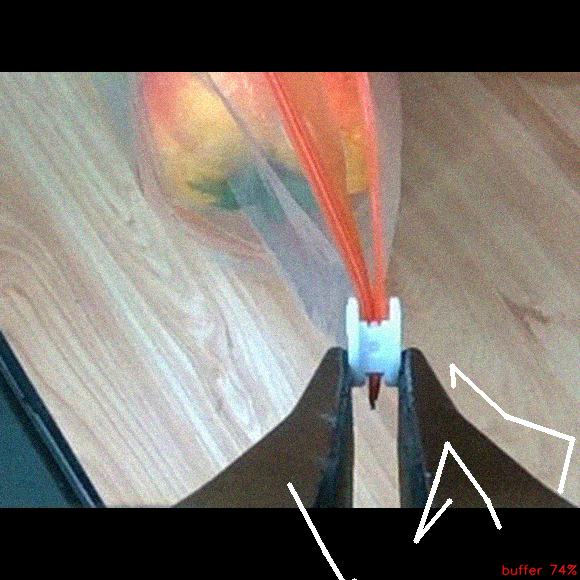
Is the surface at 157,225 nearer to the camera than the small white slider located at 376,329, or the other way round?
the small white slider located at 376,329
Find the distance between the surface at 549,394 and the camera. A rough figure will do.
approximately 34 centimeters
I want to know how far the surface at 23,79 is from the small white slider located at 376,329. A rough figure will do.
approximately 36 centimeters
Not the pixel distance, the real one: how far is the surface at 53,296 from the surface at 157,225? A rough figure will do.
approximately 6 centimeters
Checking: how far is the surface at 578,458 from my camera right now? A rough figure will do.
approximately 33 centimeters
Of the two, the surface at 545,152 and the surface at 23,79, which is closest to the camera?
the surface at 545,152
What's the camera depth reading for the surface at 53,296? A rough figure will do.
approximately 41 centimeters
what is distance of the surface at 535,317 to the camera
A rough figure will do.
approximately 35 centimeters
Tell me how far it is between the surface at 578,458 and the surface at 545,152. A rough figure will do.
approximately 14 centimeters
